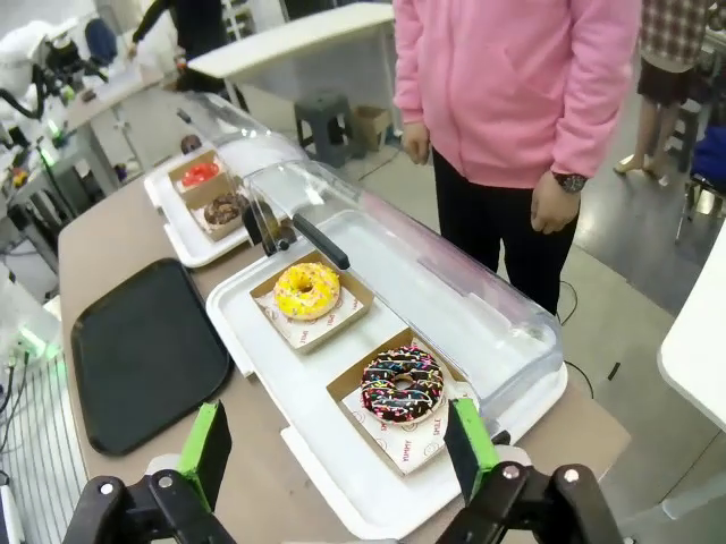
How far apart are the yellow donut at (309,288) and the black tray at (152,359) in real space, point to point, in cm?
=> 27.5
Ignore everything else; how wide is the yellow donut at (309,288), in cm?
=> 9.4
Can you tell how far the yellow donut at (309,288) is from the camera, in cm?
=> 59.7
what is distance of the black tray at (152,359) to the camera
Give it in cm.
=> 57.7
